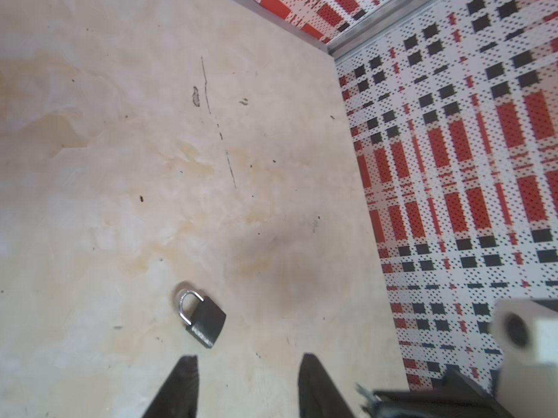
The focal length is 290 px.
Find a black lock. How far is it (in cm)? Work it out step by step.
Location: (205, 326)
Opposite edges: (187, 329), (214, 303)
Size in pixels = √((214 - 187)² + (329 - 303)²) = 37 px
True size ≈ 3.1 cm
Distance = focal length × true size / size in pixels = 290 × 3.1 / 37 = 24.3 cm
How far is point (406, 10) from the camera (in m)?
0.536
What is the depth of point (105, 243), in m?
0.223
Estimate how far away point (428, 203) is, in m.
0.561
